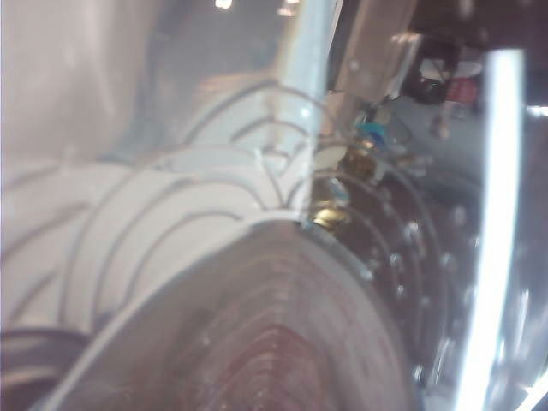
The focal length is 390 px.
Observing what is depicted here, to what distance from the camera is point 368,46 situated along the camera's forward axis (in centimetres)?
51.3

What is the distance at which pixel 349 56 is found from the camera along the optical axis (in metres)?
0.52

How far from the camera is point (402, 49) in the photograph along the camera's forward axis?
50.7cm

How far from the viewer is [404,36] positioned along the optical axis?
49.7cm

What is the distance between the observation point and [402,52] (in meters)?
0.51

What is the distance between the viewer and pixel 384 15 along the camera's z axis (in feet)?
1.62
